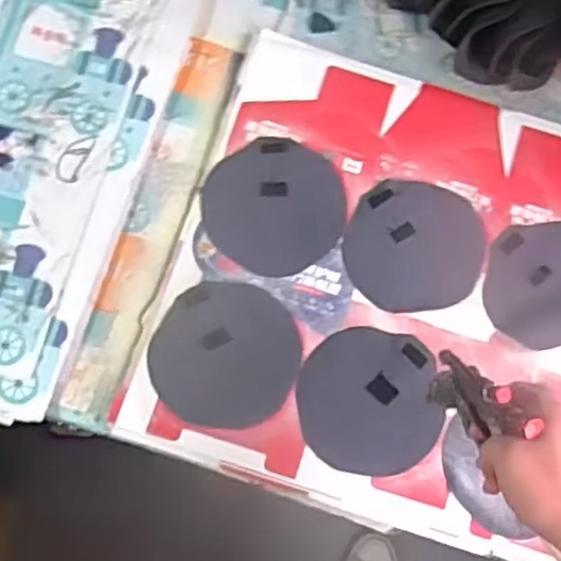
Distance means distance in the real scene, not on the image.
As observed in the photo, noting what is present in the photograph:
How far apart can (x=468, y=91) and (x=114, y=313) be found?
476 millimetres

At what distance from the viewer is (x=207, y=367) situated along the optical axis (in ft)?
2.507

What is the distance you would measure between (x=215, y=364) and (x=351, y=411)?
0.481 feet

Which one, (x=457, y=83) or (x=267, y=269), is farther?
(x=457, y=83)

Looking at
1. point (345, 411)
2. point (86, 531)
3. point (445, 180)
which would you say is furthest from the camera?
point (86, 531)

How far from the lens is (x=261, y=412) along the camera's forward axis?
0.752 metres

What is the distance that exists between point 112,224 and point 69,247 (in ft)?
0.166

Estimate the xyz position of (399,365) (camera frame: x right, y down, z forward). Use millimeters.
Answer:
(123, 88, 763)

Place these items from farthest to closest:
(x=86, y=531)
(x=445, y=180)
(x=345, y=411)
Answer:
1. (x=86, y=531)
2. (x=445, y=180)
3. (x=345, y=411)

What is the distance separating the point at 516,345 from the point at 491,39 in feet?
1.092

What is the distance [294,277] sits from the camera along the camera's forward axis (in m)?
0.794

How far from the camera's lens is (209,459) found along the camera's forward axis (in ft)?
2.429

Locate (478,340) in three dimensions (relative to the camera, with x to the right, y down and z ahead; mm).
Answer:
(207, 62, 770)

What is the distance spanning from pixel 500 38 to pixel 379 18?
0.495ft

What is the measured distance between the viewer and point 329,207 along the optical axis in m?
0.817

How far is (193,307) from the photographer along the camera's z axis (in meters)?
0.782

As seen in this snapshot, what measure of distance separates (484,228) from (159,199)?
0.355 metres

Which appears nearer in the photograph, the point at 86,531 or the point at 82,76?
the point at 82,76

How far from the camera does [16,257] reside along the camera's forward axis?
80.1 centimetres

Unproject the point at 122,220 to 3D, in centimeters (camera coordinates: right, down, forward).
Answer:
(-16.7, -6.2, 82.1)

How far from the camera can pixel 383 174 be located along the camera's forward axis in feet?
2.723

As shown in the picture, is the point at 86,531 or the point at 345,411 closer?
the point at 345,411

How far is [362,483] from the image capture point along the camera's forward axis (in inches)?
28.72
